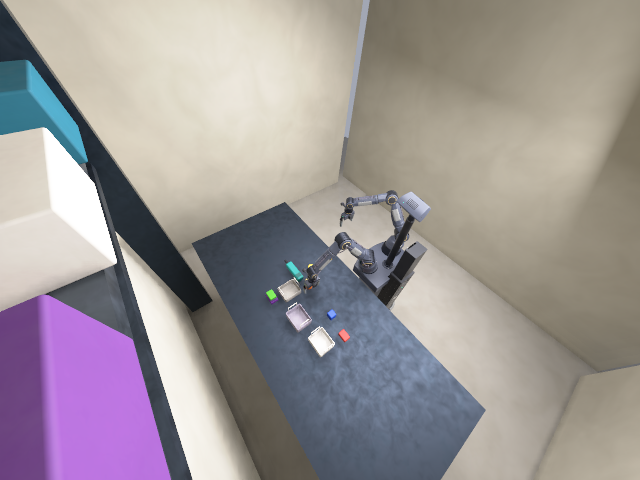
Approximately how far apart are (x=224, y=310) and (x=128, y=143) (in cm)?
175.8

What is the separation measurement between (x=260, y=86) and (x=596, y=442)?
3.952 meters

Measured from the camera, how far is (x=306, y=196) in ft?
12.360

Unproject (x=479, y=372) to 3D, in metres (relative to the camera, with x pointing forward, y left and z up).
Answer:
(2.267, -1.561, -1.296)

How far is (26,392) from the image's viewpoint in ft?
0.745

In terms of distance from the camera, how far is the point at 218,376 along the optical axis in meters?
2.124

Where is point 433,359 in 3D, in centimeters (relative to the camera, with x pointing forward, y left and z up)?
(152.6, -74.7, -78.7)

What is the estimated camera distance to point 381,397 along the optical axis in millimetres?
1377

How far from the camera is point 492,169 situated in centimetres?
226.4

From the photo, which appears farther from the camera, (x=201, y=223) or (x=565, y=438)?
(x=201, y=223)

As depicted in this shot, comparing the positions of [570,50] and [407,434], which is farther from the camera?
[570,50]

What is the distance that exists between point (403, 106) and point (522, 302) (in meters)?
2.614

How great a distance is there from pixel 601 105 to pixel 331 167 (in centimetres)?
274.9

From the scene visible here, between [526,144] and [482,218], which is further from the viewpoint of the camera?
[482,218]

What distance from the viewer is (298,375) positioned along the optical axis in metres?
1.425

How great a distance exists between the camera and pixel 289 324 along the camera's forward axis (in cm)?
161.7

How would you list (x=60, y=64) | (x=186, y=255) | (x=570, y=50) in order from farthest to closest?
1. (x=186, y=255)
2. (x=570, y=50)
3. (x=60, y=64)

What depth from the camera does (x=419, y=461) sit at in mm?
1209

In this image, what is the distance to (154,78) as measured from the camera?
1.754 meters

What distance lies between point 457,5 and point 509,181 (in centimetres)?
156.7

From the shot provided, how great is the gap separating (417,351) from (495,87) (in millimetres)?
2252

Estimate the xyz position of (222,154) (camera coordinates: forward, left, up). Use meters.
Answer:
(2.460, 1.035, 0.907)

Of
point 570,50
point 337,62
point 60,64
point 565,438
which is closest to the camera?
point 60,64
